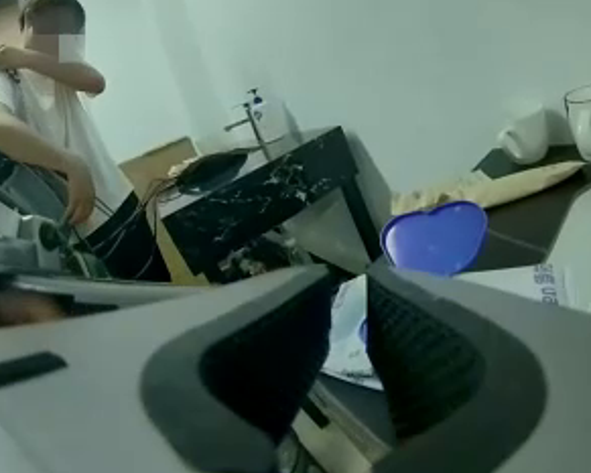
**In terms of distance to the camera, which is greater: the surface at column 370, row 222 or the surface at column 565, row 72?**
The surface at column 370, row 222.

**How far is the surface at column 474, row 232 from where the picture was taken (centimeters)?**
25.9 cm.

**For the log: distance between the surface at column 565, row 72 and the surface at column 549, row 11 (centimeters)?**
9.4 cm.

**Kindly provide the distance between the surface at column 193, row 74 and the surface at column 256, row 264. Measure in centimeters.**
103.5 cm.

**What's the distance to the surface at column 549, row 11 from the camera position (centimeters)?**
24.8 cm.

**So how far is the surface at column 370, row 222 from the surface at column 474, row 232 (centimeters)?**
68.3 cm.

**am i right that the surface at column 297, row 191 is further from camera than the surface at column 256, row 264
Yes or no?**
No.

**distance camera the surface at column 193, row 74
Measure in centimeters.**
146.6 cm.

